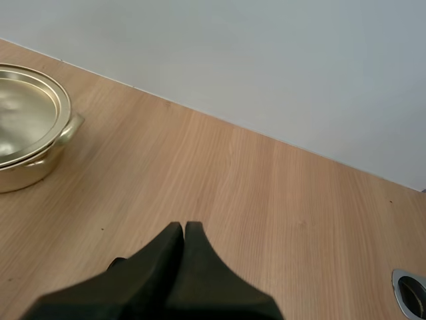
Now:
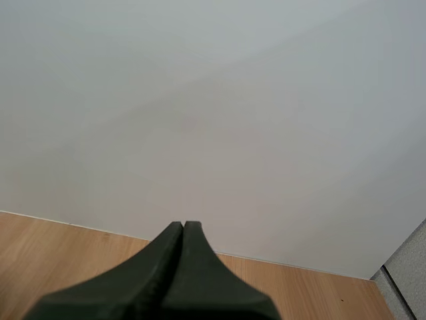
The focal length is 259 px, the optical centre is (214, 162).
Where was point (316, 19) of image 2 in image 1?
out of view
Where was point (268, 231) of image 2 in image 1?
[334, 121]
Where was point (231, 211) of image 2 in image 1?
[302, 91]
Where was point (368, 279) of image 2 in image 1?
[420, 191]
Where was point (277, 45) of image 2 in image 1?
out of view
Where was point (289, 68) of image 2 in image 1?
out of view
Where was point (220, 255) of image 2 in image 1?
[276, 141]
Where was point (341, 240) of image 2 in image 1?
[410, 143]
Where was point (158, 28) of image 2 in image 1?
out of view
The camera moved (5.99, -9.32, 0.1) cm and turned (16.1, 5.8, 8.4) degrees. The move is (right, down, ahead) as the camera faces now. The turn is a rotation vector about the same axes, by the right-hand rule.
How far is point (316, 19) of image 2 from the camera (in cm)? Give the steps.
In image 1: out of view, so can't triangulate
Estimated depth ≈ 28.5 cm
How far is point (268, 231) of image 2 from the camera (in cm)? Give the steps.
In image 1: (334, 121)
Lens distortion: small
Corrected for the turn = (334, 121) rotated by (-16.1, -5.8, -8.4) degrees = (301, 180)
Disparity in y = 180 − 231 = -51 px
Pixels from centre = 180 − 162 = 18 px
Depth = (focal length × move down − pixels from centre × move ahead) / disparity = (259 × (-9.32) − 18 × 0.1) / (-51) = (-2413.88 − 1.8) / (-51) = -2415.68 / (-51) = 47.4 cm
